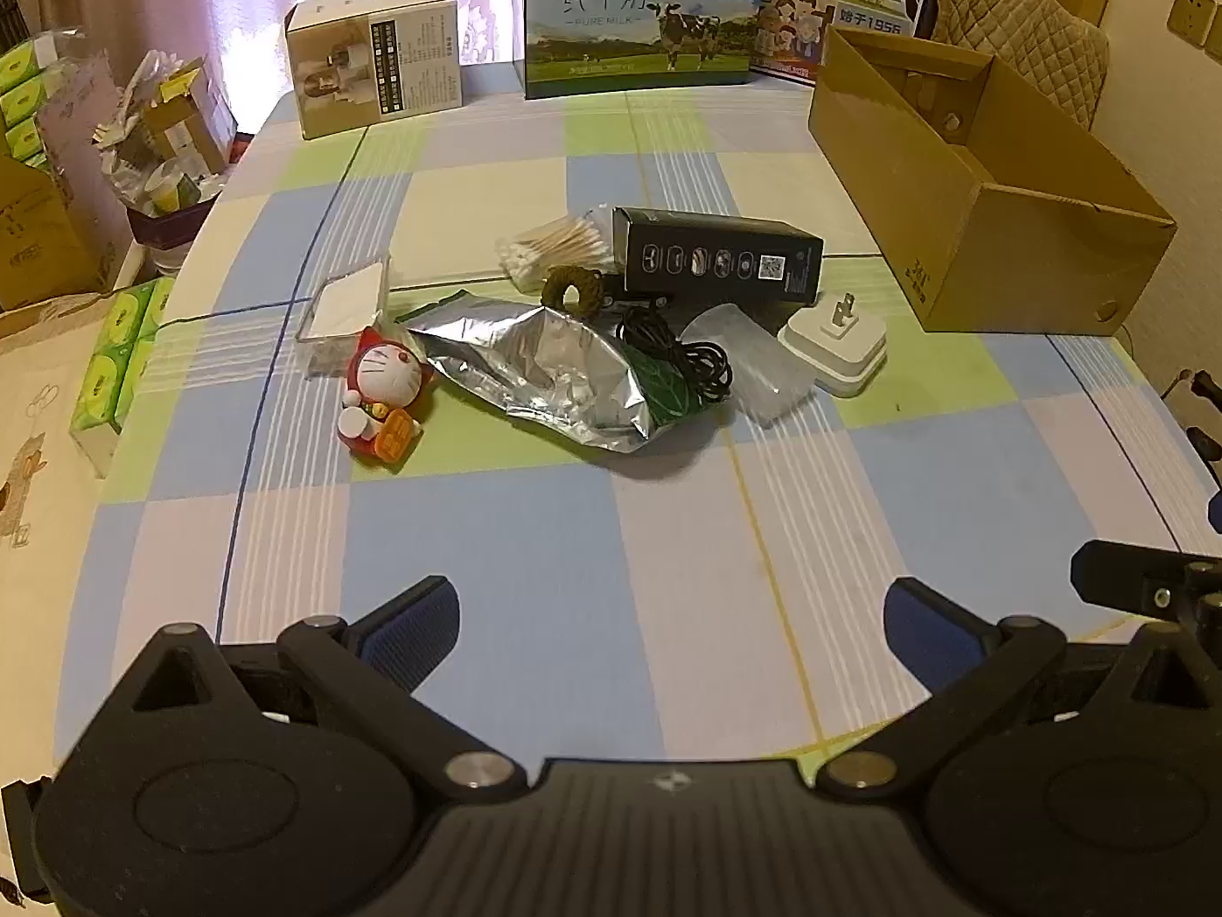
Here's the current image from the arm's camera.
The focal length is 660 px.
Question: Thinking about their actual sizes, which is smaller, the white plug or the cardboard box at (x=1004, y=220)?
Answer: white plug

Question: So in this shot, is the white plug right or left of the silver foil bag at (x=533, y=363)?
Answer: right

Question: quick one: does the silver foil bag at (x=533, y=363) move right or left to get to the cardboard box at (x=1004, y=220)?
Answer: right

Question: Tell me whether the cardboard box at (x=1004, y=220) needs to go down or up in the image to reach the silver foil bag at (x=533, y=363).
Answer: down

